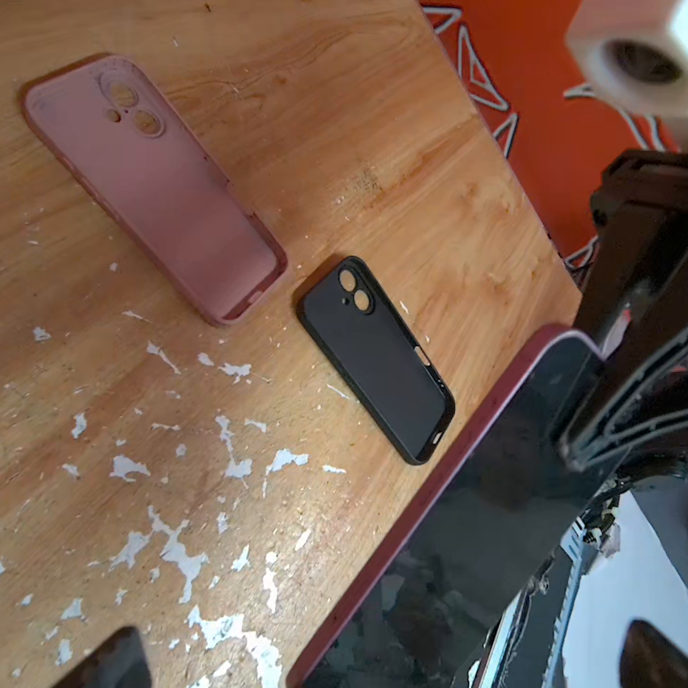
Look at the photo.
> Along the horizontal axis, is the end effector left of the pink case near (548, 335)? (yes/no)
yes
> left or right: which way does the phone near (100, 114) go to reach the pink case near (548, 335)?
right
> From what you can see on screen, is the pink case near (548, 335) up or down from the phone?
down
> Which way does the pink case near (548, 335) need to move relative to the camera to reach the phone, farther or closer?
farther
